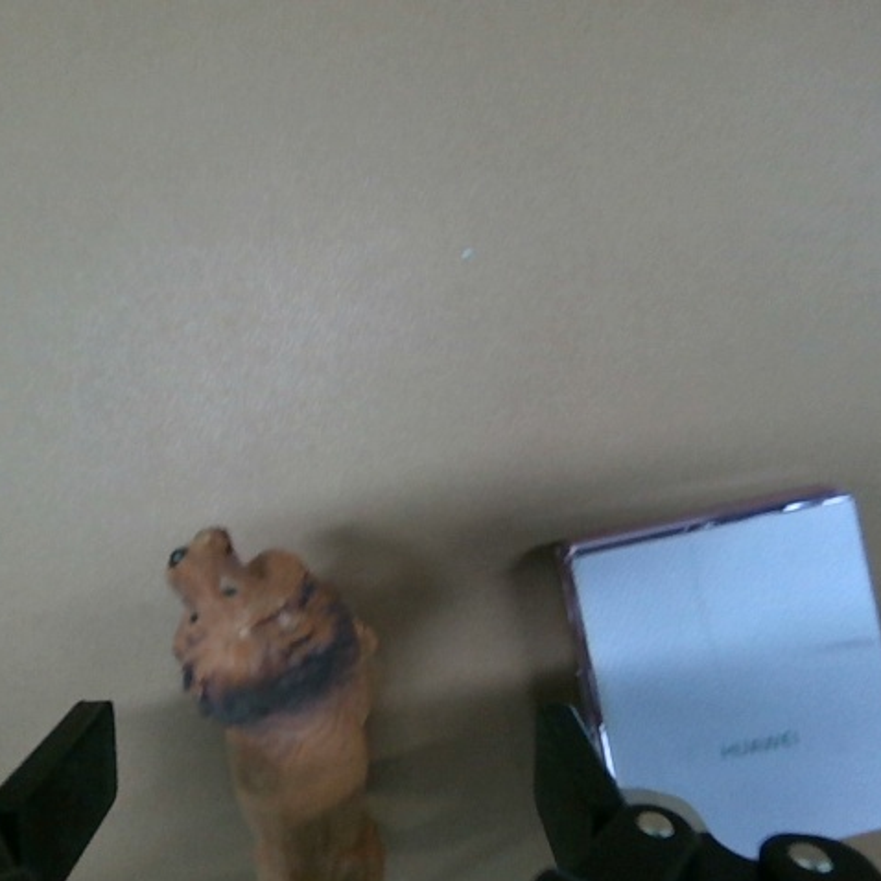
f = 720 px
The distance separating the brown plush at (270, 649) from the fingertips is 4 cm.
